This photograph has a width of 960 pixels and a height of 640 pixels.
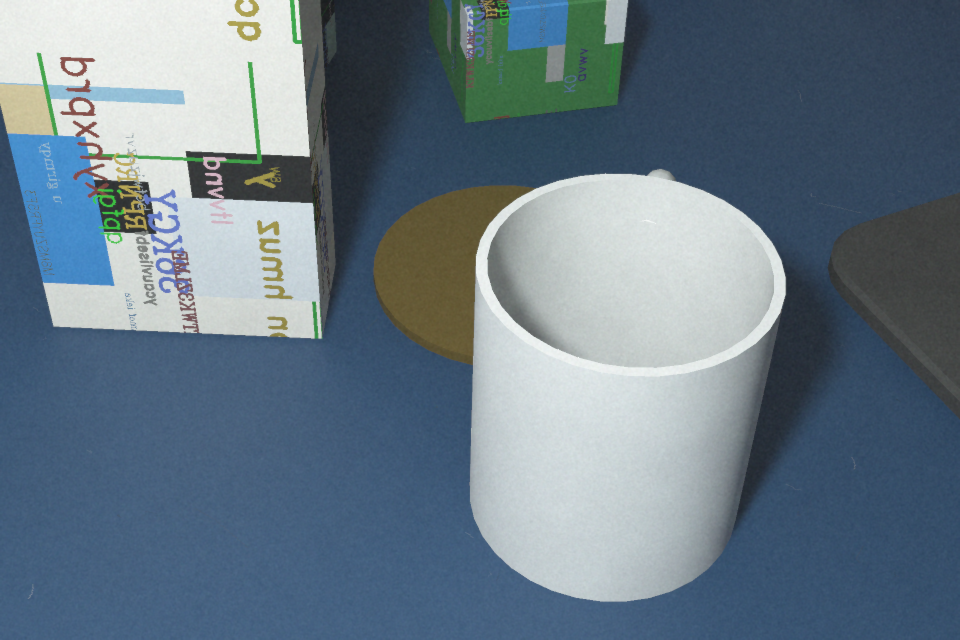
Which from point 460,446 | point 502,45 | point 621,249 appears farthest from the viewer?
point 502,45

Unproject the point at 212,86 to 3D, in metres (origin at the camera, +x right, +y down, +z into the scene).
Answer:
(-0.078, -0.068, 0.429)

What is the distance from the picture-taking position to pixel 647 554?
0.407 metres

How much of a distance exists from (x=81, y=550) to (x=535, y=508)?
0.136 metres

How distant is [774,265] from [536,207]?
0.225ft

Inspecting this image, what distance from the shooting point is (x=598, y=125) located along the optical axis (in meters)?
0.593

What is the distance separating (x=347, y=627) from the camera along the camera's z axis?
41.2 cm

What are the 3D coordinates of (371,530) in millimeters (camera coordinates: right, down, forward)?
(-32, 63, 437)

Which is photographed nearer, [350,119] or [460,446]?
[460,446]

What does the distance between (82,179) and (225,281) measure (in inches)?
2.24

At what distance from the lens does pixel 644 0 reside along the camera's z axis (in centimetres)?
66.6

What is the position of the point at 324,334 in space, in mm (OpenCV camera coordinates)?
(-53, 5, 499)

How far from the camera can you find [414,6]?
658 mm

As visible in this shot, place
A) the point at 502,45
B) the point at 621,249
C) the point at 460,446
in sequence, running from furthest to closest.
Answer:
the point at 502,45
the point at 460,446
the point at 621,249

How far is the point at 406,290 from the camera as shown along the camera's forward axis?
511mm

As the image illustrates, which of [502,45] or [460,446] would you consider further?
[502,45]

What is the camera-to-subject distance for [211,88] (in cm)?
42.9

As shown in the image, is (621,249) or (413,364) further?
(413,364)

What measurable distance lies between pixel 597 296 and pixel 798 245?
0.126 m

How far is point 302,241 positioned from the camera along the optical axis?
46.8 cm

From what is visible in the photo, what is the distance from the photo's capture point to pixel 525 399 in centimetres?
37.9

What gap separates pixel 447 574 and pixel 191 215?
14.0 centimetres

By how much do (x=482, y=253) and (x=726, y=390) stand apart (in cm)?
7.4
